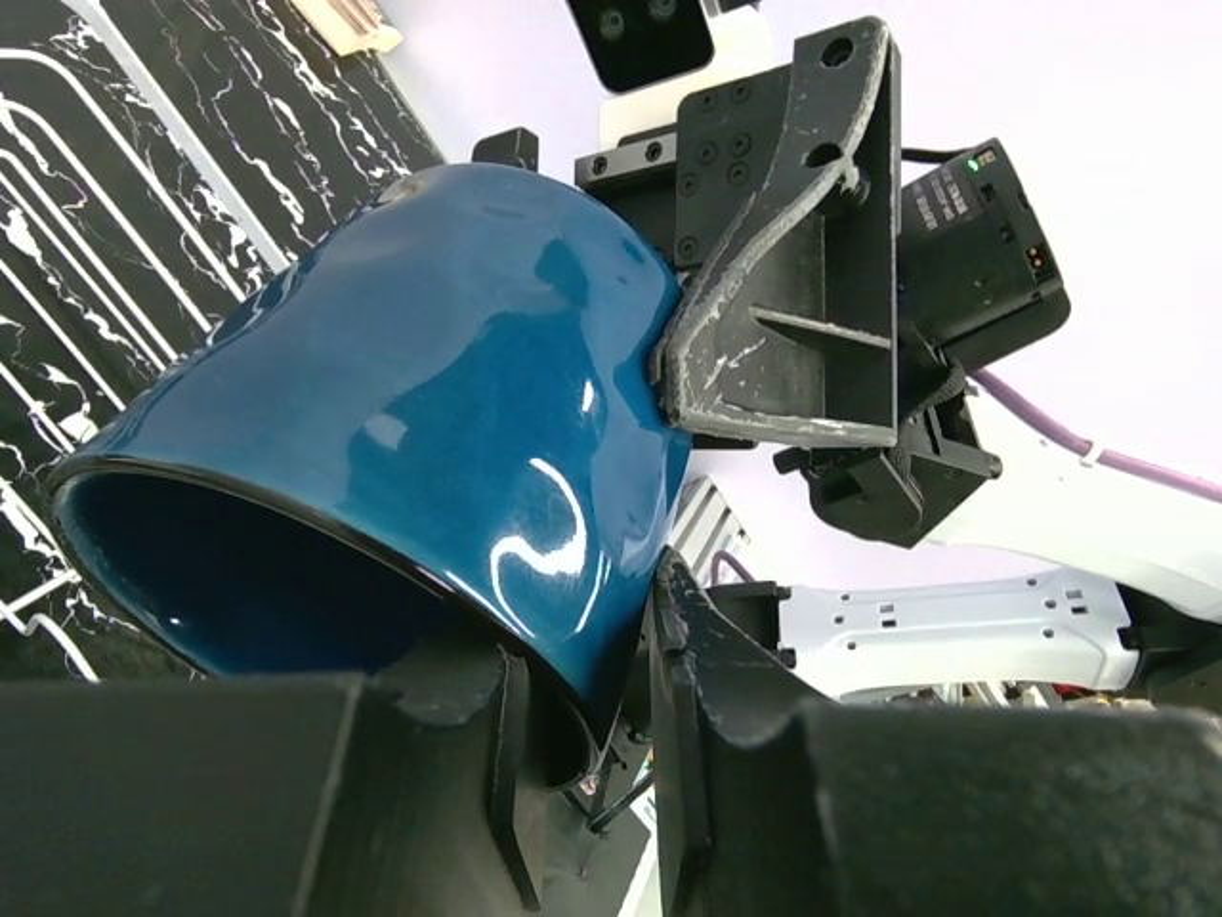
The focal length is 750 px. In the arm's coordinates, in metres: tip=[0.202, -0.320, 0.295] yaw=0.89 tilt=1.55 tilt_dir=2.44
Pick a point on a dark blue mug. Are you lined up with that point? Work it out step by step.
Dark blue mug: at (417, 438)
Spot straight below the gripper: (99, 804)
Gap right in the picture: about -0.058 m, ignoring height (the point only appears right of the landing spot because of the viewpoint)
Gap up in the picture: about -0.017 m, ignoring height (the point only appears above the landing spot because of the viewpoint)
Picture right, in the arm's axes = (cos(yaw), sin(yaw)) = (cos(0.89), sin(0.89)) = (0.629, 0.777)
Picture up, in the arm's axes = (-sin(yaw), cos(yaw)) = (-0.777, 0.629)
Move = gap right * picture right + gap up * picture up = -0.058 * (0.629, 0.777) + (-0.017) * (-0.777, 0.629) = (-0.023, -0.056) m
New position = tip + move = (0.202, -0.320) + (-0.023, -0.056) = (0.179, -0.376) m
Length of the move = sqrt((-0.023)^2 + (-0.056)^2) = 0.061 m
Lined up (within 0.02 m)? 0.061 >= 0.02, so no
